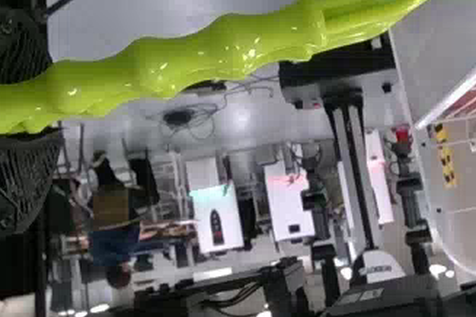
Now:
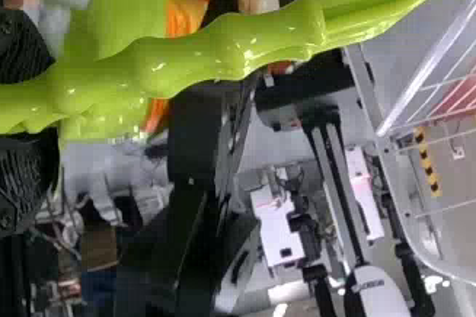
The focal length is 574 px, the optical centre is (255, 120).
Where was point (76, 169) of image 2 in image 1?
[94, 128]
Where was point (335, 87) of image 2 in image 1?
[361, 70]
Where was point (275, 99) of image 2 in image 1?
[301, 76]
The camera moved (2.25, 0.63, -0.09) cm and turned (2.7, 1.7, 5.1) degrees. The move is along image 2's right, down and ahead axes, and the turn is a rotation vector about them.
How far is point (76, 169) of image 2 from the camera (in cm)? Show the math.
Match in image 1: (94, 128)
Lens distortion: small
Corrected for the turn = (94, 128) rotated by (-2.7, -1.7, -5.1) degrees = (78, 170)
Parallax in x = 78 - 76 = 2 px, too small to triangulate
Depth ≈ 407.7 cm
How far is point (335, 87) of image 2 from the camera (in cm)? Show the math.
Match in image 1: (361, 70)
Lens distortion: small
Corrected for the turn = (361, 70) rotated by (-2.7, -1.7, -5.1) degrees = (340, 89)
Parallax in x = 340 - 335 = 5 px, too small to triangulate
Depth ≈ 261.4 cm
